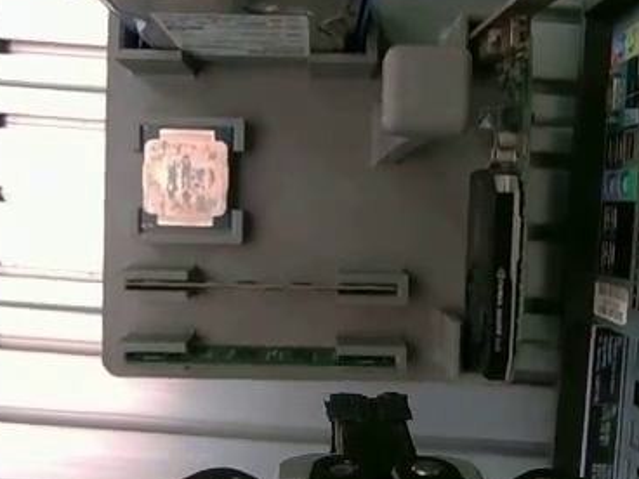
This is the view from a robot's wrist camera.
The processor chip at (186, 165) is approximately 0.043 m in width.
